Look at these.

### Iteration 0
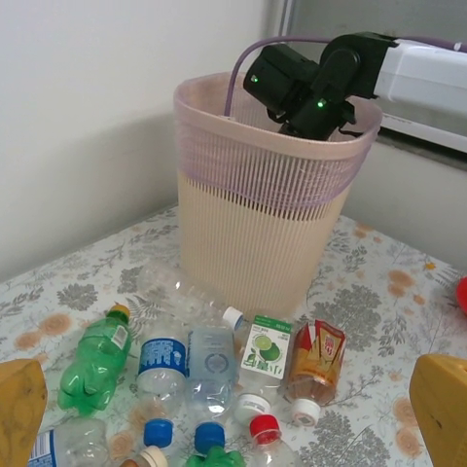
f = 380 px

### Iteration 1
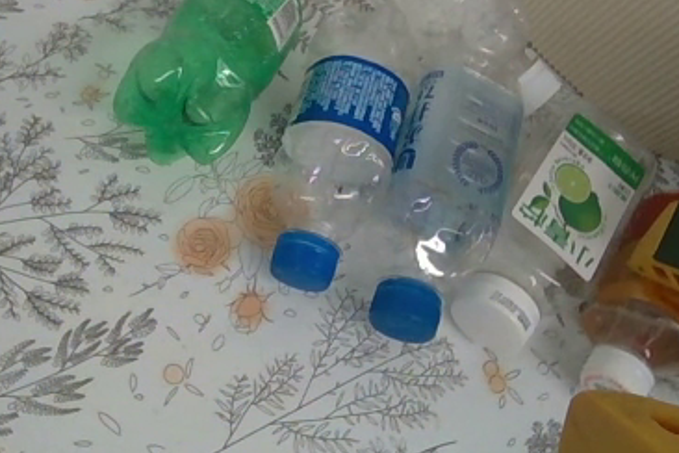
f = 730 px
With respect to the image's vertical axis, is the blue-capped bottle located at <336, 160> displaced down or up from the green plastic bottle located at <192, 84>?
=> down
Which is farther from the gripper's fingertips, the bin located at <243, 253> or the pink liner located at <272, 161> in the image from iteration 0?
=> the bin
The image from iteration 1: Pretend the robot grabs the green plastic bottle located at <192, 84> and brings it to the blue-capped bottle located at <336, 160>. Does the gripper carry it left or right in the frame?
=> right
